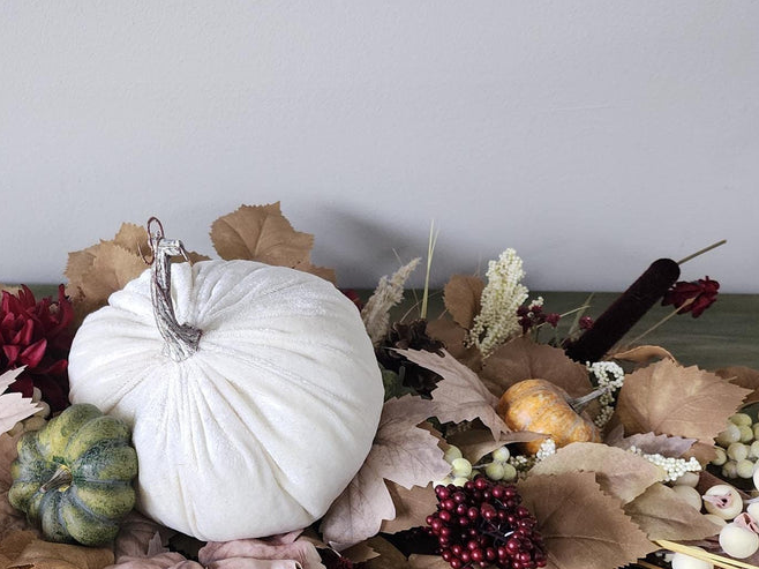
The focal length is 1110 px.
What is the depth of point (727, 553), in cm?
56.0
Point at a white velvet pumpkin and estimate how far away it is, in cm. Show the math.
Location: (237, 396)
Edge pixels: (80, 330), (367, 454)
Size in pixels = √((367 − 80)² + (454 − 330)²) = 313 px
True size ≈ 15.0 cm
Depth = focal length × true size ÷ size in pixels = 1110 × 15.0 ÷ 313 = 53.2 cm
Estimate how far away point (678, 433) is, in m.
0.602
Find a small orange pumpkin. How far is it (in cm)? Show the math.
Location: (545, 414)
Edge pixels: (500, 395), (601, 440)
Size in pixels = √((601 − 500)² + (440 − 395)²) = 111 px
True size ≈ 5.9 cm
Depth = focal length × true size ÷ size in pixels = 1110 × 5.9 ÷ 111 = 59.0 cm
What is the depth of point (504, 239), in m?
0.830
